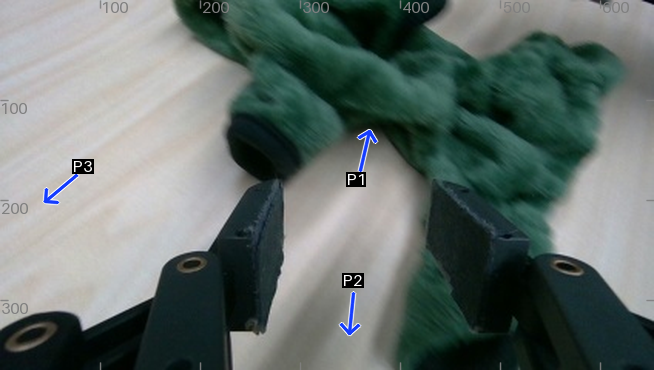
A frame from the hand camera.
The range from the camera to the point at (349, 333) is 13.8 centimeters.
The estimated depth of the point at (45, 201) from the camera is 15.2 centimeters.
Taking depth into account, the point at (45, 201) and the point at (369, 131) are 16.4 centimeters apart.
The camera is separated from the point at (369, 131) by 19.6 centimeters.
